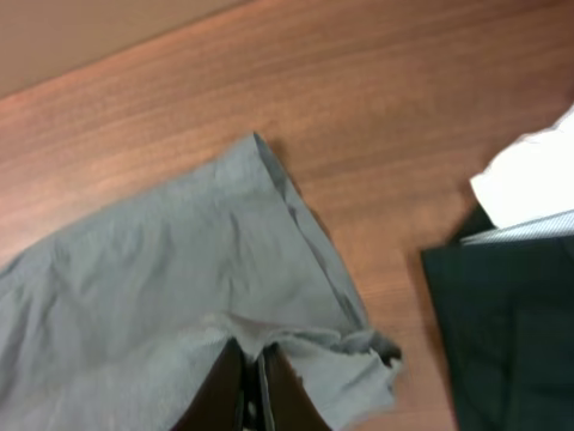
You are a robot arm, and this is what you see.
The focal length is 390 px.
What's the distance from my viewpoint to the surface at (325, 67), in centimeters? 41.4
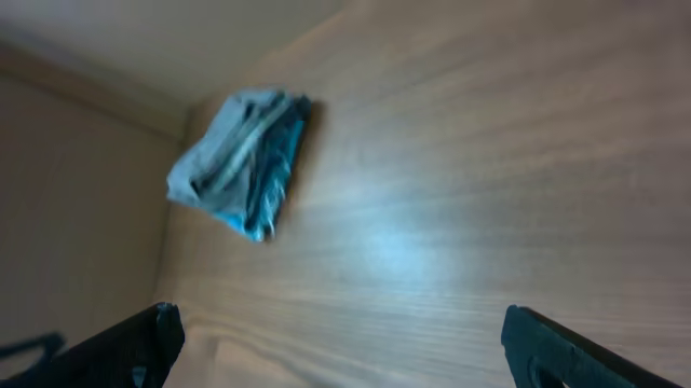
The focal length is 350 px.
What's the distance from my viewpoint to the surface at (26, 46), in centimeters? 75.0
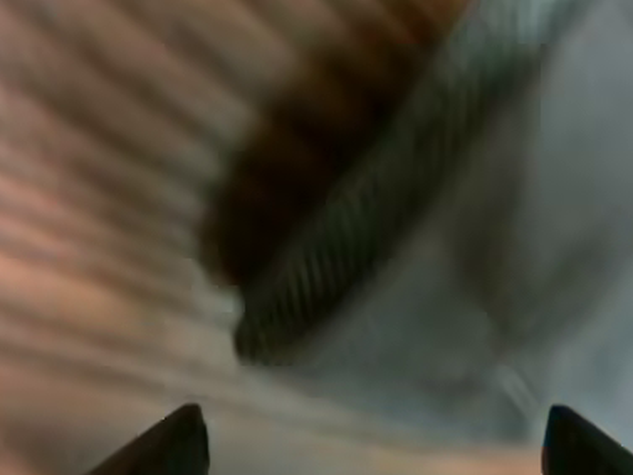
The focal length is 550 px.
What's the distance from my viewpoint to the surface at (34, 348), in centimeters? 9.2
